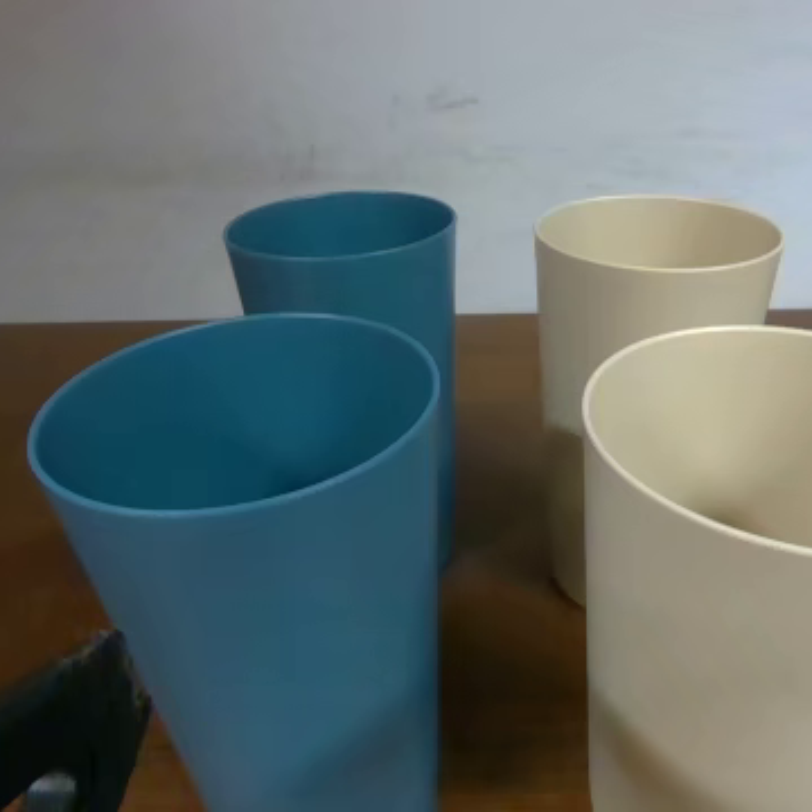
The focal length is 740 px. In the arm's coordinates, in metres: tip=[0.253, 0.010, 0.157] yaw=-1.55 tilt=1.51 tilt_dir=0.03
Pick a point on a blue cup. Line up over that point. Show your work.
Blue cup: at (233, 449)
Spot straight below the gripper: below the image
Offset right in the image: about -0.077 m
Offset up in the image: about 0.109 m
Image right, in the arm's axes = (cos(yaw), sin(yaw)) = (cos(-1.55), sin(-1.55)) = (0.021, -1.000)
Image up, in the arm's axes = (-sin(yaw), cos(yaw)) = (1.000, 0.021)
Move = offset right * image right + offset up * image up = -0.077 * (0.021, -1.000) + 0.109 * (1.000, 0.021) = (0.107, 0.079) m
Goal = tip + move = (0.253, 0.010) + (0.107, 0.079) = (0.360, 0.089) m
Distance to move = sqrt(0.107^2 + 0.079^2) = 0.133 m
Lined up before moving (within 0.02 m)? 0.133 >= 0.02, so no
